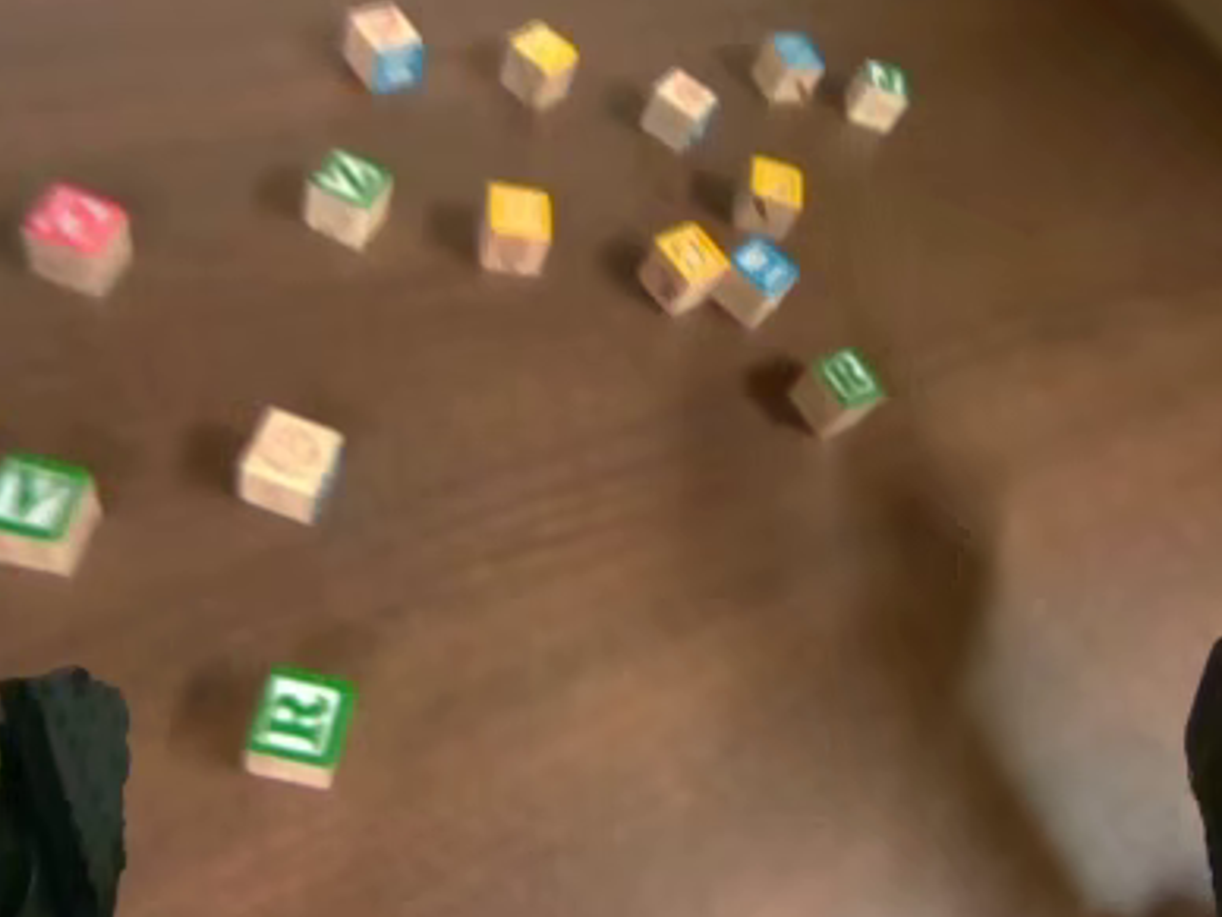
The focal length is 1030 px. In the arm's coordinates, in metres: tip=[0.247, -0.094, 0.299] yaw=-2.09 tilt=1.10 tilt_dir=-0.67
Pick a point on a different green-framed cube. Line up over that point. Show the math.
Different green-framed cube: at (39, 512)
Where the gripper would land: below the image
Gap right in the image ≈ -0.132 m
Gap up in the image ≈ 0.140 m
Image right, in the arm's axes = (cos(yaw), sin(yaw)) = (cos(-2.09), sin(-2.09)) = (-0.496, -0.868)
Image up, in the arm's axes = (-sin(yaw), cos(yaw)) = (0.868, -0.496)
Move = gap right · image right + gap up · image up = -0.132 · (-0.496, -0.868) + 0.140 · (0.868, -0.496) = (0.187, 0.045) m
New position = tip + move = (0.247, -0.094) + (0.187, 0.045) = (0.434, -0.049) m
Length of the move = √(0.187² + 0.045²) = 0.192 m
Lined up before the move (within 0.02 m)? 0.192 ≥ 0.02, so no
